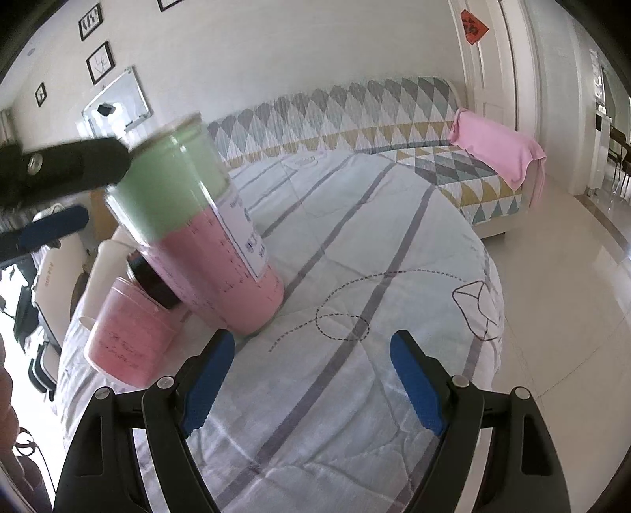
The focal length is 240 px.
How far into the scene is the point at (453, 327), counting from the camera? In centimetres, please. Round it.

12

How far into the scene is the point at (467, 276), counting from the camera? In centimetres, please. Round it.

14

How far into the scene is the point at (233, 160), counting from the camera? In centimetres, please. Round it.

120

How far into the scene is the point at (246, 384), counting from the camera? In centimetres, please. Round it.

13

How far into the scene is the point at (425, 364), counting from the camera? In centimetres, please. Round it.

8

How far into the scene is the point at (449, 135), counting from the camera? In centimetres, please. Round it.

107

